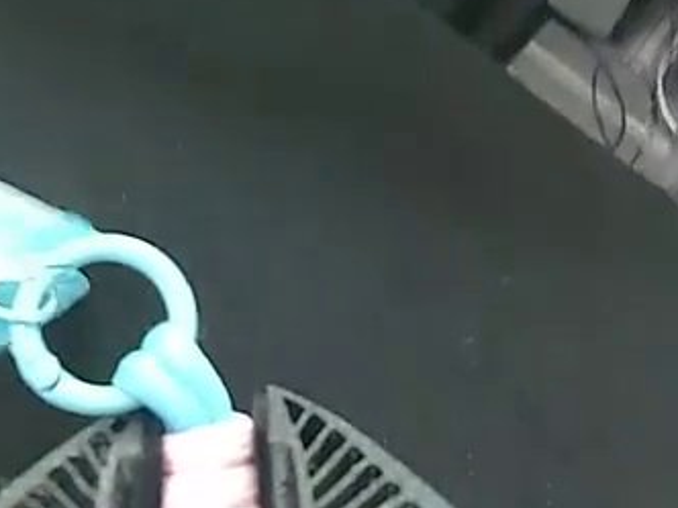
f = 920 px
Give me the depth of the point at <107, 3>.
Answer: about 355 millimetres
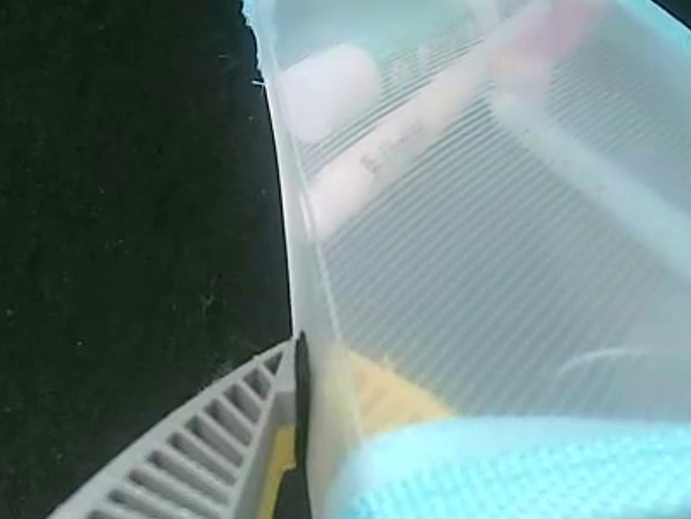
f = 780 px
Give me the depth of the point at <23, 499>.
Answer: about 249 millimetres
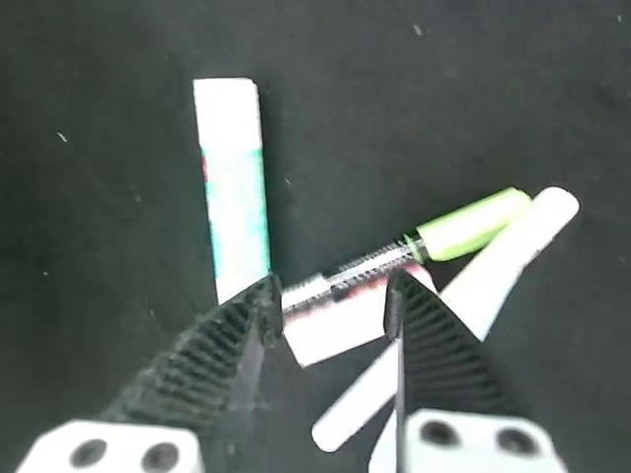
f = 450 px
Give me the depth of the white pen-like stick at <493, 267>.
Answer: about 163 millimetres
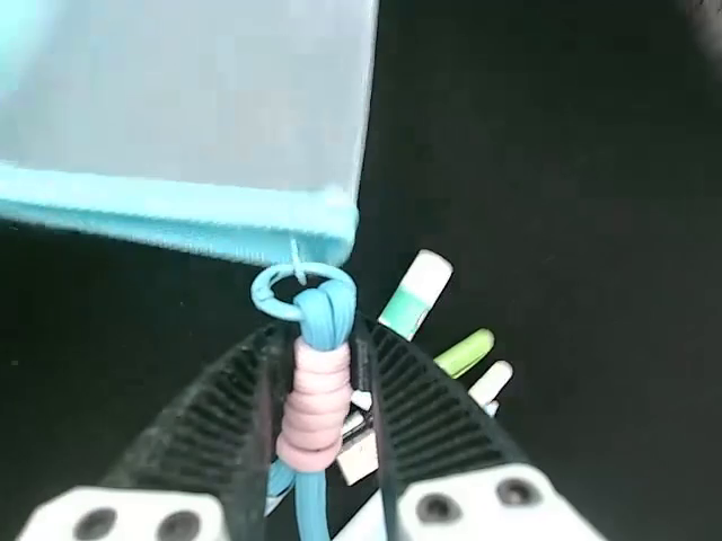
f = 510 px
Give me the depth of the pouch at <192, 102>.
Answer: about 242 millimetres
